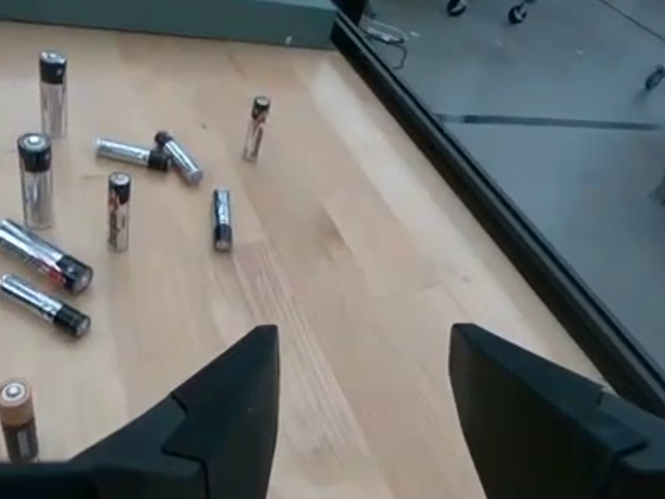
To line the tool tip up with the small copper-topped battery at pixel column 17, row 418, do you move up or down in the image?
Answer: down
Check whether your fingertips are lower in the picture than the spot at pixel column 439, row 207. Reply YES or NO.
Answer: YES.
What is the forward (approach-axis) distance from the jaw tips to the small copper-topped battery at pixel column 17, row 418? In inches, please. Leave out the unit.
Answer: 2.0
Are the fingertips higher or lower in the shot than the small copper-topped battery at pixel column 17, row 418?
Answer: Higher.
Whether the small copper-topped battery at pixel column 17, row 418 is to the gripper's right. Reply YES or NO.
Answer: NO.
